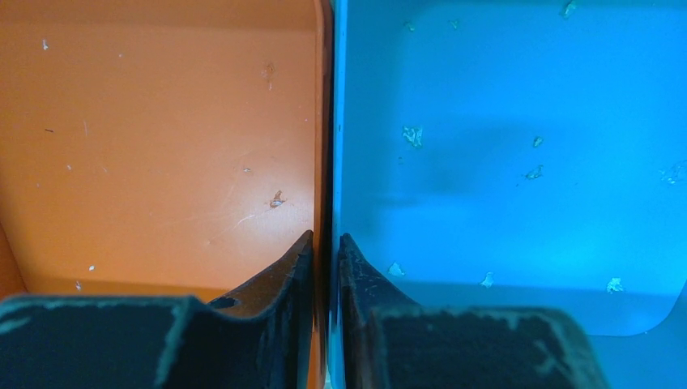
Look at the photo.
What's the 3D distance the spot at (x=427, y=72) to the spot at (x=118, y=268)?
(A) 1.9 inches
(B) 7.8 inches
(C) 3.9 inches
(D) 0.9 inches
(B)

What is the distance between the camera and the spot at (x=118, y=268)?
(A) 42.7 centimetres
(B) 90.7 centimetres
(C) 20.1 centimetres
(C)

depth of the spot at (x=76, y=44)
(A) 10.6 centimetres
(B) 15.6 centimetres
(B)

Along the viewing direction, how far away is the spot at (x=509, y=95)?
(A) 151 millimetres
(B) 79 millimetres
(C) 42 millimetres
(A)

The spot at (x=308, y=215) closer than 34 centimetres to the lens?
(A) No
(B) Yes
(B)

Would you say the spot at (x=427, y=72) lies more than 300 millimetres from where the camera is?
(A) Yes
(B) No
(B)

